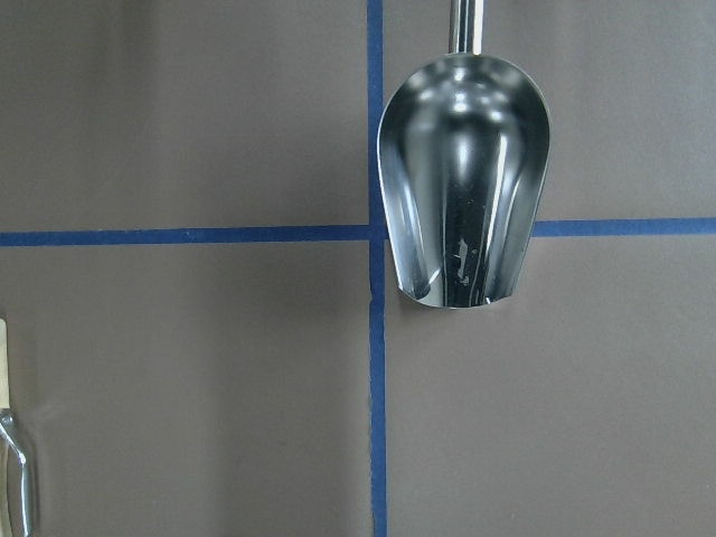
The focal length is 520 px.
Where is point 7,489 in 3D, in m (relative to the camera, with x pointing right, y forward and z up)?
(-0.245, 0.357, -0.155)

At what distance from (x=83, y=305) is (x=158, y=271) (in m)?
0.059

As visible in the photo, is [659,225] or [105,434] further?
[105,434]

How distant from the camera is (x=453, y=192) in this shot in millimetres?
303

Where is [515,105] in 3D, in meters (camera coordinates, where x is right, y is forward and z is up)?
(0.086, 0.285, 0.089)

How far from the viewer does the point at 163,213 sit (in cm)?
35.2

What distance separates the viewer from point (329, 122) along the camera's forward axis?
0.342 metres

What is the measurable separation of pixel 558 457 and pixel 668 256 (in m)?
0.144

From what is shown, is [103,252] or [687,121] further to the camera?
[103,252]

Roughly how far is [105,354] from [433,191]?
246mm

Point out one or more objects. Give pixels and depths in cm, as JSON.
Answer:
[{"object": "metal scoop", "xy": [463, 179], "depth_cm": 30.0}]

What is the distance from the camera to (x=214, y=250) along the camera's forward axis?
0.349 meters

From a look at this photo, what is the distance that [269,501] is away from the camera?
345 millimetres

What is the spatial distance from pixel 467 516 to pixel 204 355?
20.2 centimetres

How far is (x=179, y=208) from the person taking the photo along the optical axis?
351 millimetres

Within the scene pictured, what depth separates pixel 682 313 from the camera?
32.2cm

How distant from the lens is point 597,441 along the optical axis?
1.070 feet
